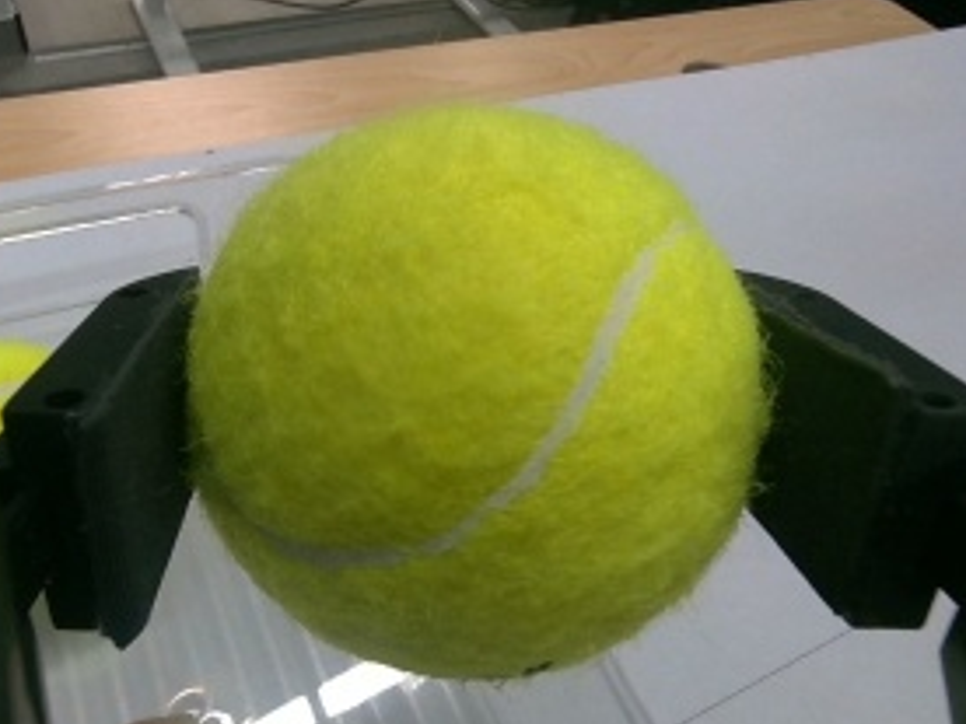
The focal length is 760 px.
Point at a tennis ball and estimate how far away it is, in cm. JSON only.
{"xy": [477, 400], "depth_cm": 7.5}
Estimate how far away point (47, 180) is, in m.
0.332
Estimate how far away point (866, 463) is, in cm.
8.0
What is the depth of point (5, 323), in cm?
27.5
